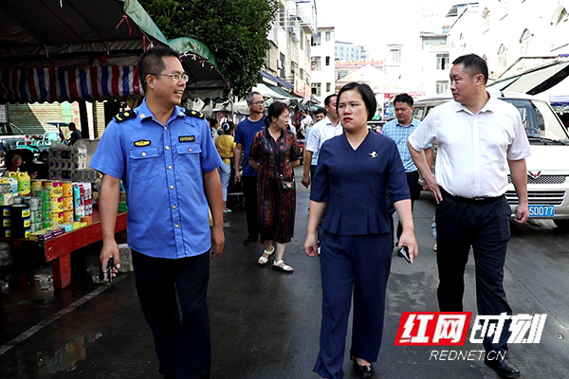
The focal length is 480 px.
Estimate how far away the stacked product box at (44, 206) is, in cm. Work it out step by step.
Edge pixels: (42, 189), (46, 228)
True size ≈ 39.6 cm
Size in pixels = √((46 - 42)² + (228 - 189)²) = 39 px
Depth = focal length × true size / size in pixels = 480 × 39.6 / 39 = 487.4 cm
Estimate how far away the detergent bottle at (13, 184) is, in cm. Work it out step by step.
Edge pixels: (12, 171), (13, 195)
True size ≈ 23.9 cm
Size in pixels = √((13 - 12)² + (195 - 171)²) = 24 px
Depth = focal length × true size / size in pixels = 480 × 23.9 / 24 = 478.0 cm
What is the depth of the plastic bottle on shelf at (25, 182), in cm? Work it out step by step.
Edge pixels: (23, 172), (24, 195)
True size ≈ 24.1 cm
Size in pixels = √((24 - 23)² + (195 - 172)²) = 23 px
Depth = focal length × true size / size in pixels = 480 × 24.1 / 23 = 503.0 cm
